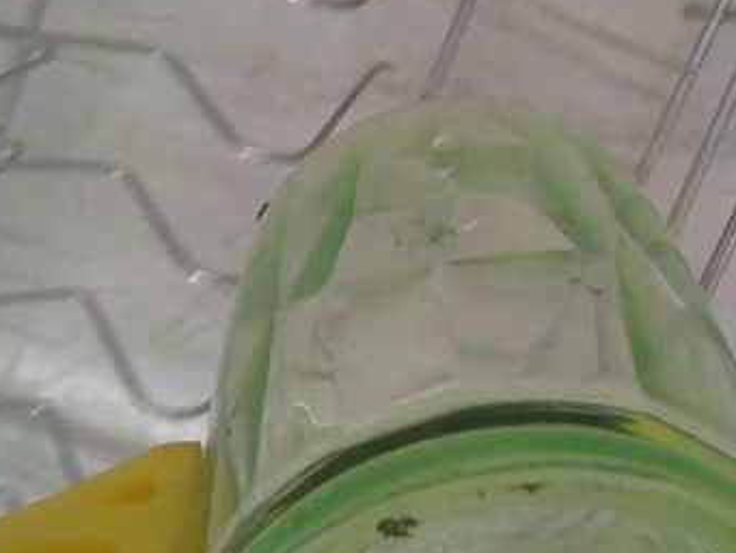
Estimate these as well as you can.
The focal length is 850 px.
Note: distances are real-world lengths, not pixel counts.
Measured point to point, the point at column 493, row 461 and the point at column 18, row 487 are 0.278 m apart.
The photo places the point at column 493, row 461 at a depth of 0.071 m.
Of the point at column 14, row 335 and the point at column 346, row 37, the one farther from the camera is the point at column 14, row 335.
